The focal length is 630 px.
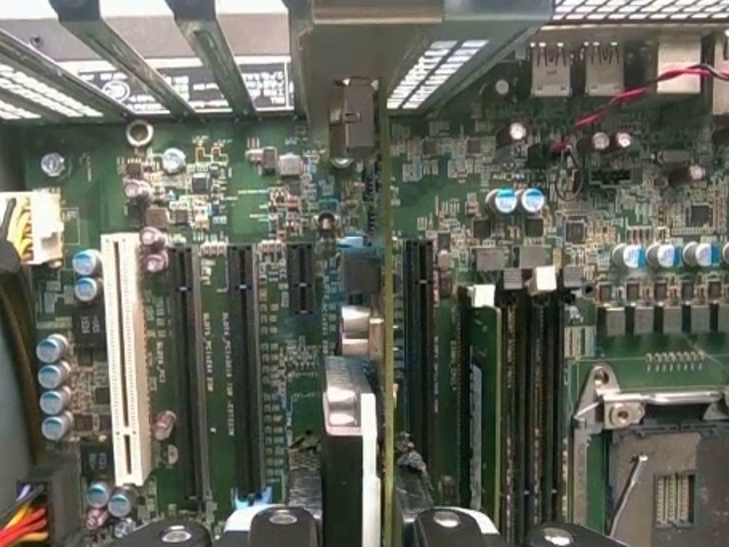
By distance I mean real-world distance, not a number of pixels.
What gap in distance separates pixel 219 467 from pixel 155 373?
0.042 meters

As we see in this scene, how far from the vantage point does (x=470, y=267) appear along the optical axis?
0.228 metres

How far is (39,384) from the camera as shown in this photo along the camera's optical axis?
214mm

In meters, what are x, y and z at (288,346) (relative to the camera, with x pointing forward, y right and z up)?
(0.224, -0.027, -0.026)

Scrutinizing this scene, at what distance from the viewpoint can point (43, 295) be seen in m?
0.214

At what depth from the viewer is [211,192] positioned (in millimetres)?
217

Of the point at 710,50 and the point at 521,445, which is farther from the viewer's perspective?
the point at 521,445

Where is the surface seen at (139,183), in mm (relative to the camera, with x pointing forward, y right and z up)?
(206, -75, 30)

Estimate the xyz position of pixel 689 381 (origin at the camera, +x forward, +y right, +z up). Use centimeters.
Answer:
(23.9, 12.0, -4.0)

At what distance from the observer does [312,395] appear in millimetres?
226

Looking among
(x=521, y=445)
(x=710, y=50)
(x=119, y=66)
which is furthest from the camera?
(x=521, y=445)

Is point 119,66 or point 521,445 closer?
point 119,66

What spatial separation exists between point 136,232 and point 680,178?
0.627 feet

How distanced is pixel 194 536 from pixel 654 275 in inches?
7.74

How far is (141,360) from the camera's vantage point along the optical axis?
214mm

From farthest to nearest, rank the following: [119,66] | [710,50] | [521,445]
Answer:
[521,445] > [710,50] > [119,66]

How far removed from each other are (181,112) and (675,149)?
0.568 ft

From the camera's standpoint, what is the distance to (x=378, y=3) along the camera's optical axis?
0.111 metres

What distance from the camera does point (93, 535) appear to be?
219 mm

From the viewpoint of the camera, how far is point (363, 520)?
129mm

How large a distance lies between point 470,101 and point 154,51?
0.110 meters

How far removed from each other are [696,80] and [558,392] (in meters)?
0.112

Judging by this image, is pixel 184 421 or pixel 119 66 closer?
pixel 119 66
